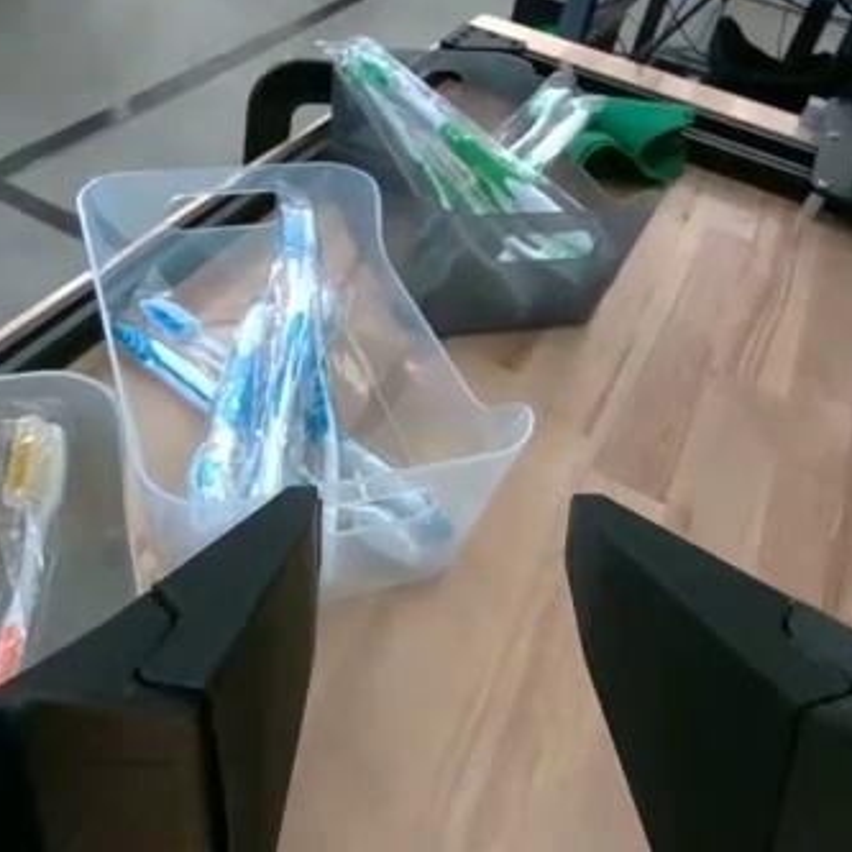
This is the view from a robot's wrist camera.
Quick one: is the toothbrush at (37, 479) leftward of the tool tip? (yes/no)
Yes
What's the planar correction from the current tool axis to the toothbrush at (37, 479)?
The sideways and vertical offset from the gripper's axis to the toothbrush at (37, 479) is 11.4 centimetres left and 5.5 centimetres down.
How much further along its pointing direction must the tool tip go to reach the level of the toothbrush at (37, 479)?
In the pointing direction, the distance still to close between the jaws and the toothbrush at (37, 479) is 13.4 centimetres.
